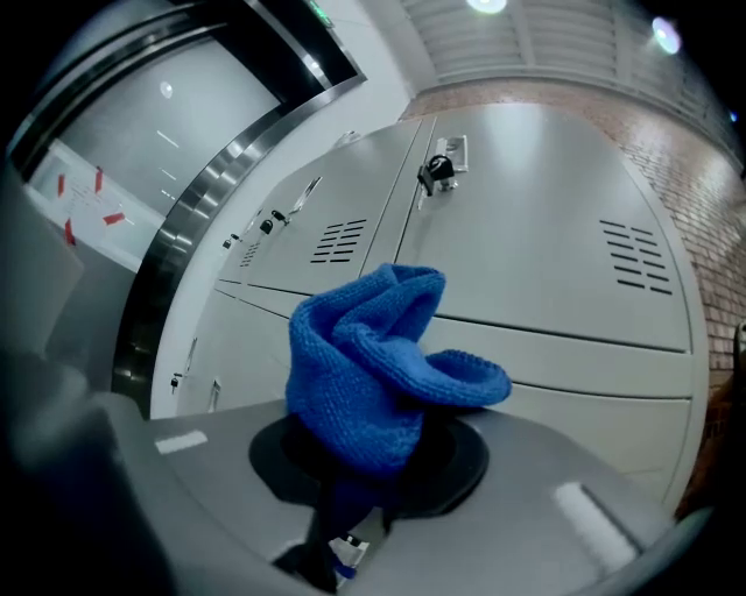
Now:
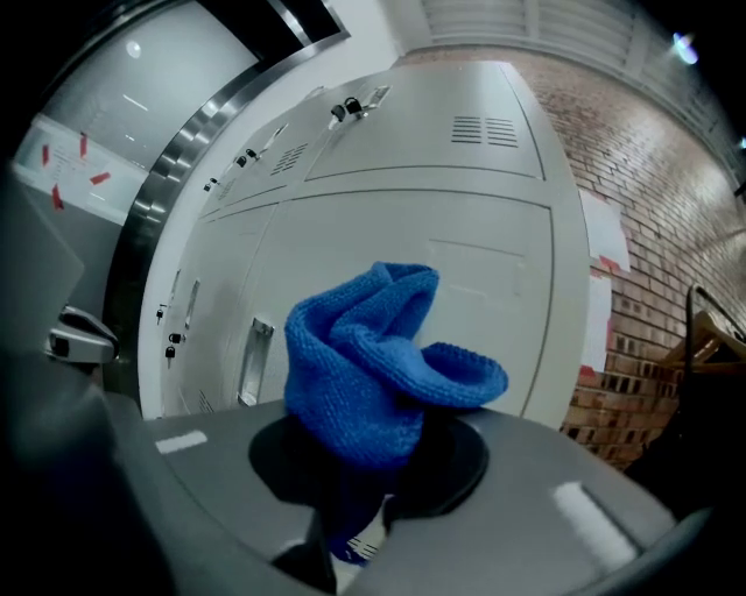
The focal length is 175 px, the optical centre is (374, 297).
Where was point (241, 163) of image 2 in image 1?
[267, 229]
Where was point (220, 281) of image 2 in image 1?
hidden
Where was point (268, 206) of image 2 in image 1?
hidden
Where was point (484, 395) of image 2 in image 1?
on the gripper
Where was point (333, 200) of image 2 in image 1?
hidden
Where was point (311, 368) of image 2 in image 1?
on the gripper
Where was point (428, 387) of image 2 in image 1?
on the gripper
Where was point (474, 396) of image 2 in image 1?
on the gripper
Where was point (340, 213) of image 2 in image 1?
hidden
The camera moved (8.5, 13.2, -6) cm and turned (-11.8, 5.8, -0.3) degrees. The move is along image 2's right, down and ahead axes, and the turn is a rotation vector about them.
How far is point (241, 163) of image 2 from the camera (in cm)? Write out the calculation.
Same point in image 1: (267, 229)
Lens distortion: too large to triangulate
Estimated depth ≈ 29.0 cm
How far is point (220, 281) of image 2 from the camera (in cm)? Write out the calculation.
Same point in image 1: hidden, so can't triangulate
Estimated depth ≈ 22.6 cm
